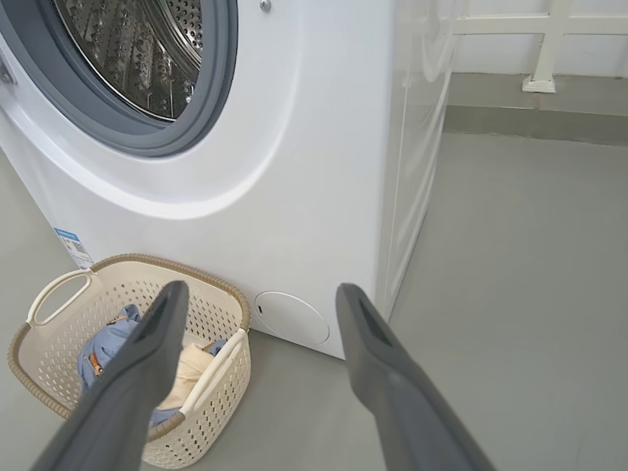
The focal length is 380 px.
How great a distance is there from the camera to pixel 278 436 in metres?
0.446

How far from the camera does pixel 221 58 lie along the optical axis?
0.304 meters

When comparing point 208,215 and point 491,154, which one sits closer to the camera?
point 208,215

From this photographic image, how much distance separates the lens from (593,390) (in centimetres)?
48.1

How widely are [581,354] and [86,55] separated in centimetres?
73.5

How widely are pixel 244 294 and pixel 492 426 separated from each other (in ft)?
1.040

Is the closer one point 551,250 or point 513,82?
point 551,250

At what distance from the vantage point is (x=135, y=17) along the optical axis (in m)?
0.489

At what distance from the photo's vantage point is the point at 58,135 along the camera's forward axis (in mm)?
450

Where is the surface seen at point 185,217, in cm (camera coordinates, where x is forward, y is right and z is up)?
(43.6, -15.3, 2.1)

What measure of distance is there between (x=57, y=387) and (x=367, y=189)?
0.454 metres

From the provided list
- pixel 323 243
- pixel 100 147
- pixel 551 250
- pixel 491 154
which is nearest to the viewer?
pixel 323 243

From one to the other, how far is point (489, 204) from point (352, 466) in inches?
21.53

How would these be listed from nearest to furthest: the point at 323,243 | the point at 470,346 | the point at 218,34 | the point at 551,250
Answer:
the point at 218,34 < the point at 323,243 < the point at 470,346 < the point at 551,250

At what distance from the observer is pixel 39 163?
484mm

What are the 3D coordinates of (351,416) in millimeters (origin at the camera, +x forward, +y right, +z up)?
(464, 43, -216)

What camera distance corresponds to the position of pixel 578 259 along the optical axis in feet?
2.120

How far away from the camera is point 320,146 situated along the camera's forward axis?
12.14 inches

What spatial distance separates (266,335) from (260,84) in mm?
368

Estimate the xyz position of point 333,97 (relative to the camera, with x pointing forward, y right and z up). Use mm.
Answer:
(280, 14, 100)

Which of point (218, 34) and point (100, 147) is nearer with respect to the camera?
point (218, 34)

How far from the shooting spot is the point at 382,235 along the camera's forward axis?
1.153 feet

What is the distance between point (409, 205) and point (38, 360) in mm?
498
